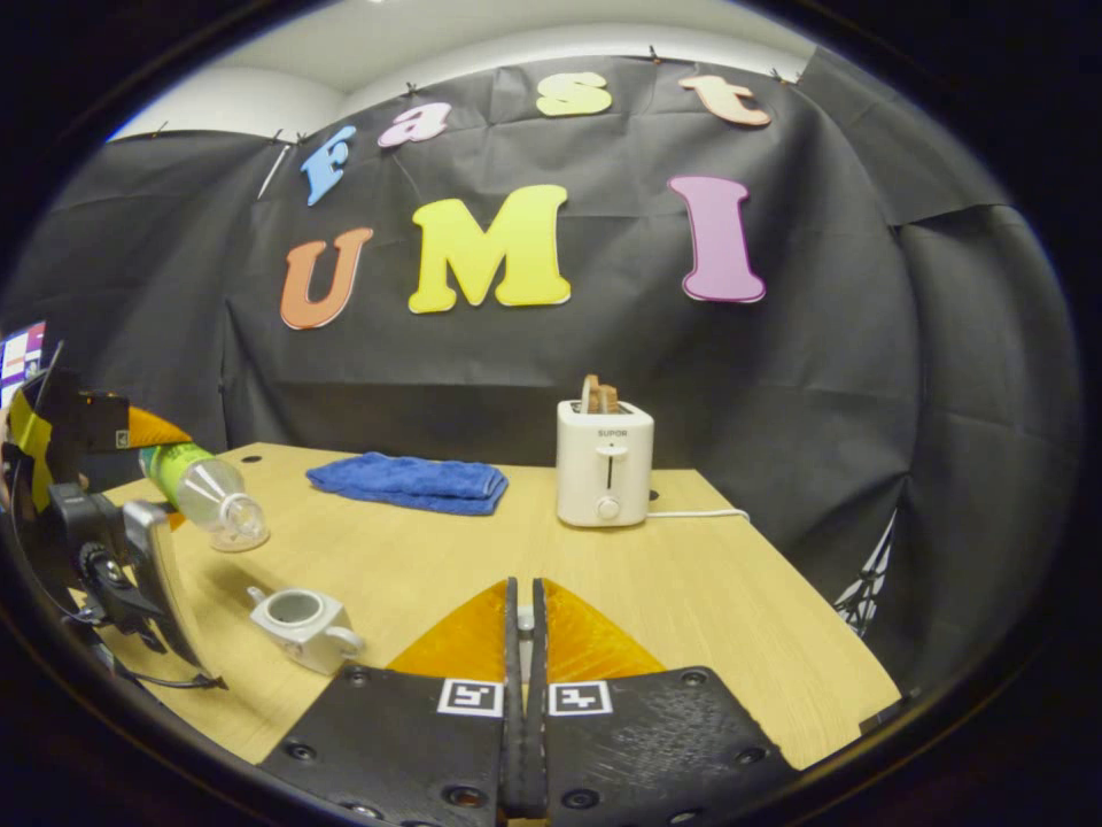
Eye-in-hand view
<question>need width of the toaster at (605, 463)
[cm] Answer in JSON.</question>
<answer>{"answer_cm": 12.5}</answer>
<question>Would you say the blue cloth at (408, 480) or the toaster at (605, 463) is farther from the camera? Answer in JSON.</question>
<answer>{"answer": "blue cloth"}</answer>
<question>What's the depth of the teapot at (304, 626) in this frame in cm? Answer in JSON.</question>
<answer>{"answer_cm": 17.0}</answer>
